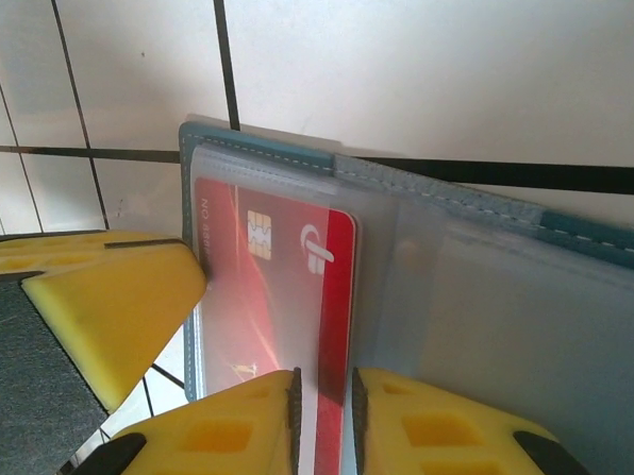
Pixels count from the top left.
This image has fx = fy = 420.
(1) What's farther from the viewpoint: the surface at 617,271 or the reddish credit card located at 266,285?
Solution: the reddish credit card located at 266,285
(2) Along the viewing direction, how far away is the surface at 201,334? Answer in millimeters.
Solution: 133 mm
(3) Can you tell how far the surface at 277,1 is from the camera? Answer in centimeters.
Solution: 9.0 cm
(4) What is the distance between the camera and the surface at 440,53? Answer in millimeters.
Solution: 71 mm
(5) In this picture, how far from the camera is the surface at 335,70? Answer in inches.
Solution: 3.4 in
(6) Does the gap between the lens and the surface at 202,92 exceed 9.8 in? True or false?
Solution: false
